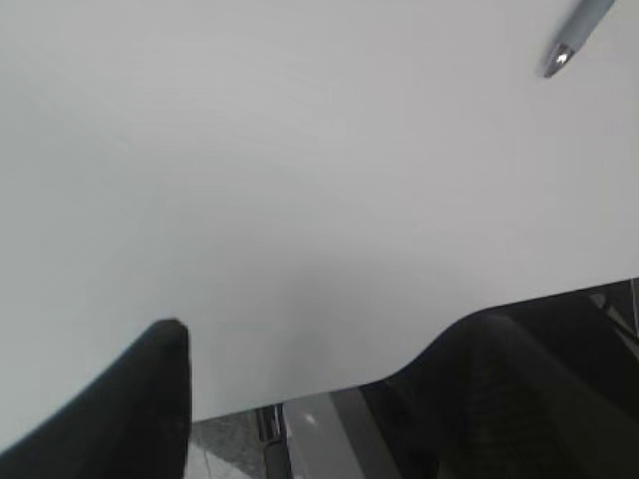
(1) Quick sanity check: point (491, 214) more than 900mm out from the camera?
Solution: no
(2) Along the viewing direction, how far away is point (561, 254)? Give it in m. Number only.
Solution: 0.361
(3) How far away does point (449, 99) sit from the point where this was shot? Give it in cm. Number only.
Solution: 34.0
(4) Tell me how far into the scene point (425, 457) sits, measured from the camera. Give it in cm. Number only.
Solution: 73.5
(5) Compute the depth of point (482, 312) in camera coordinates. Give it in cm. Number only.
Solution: 36.7
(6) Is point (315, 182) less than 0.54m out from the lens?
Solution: yes
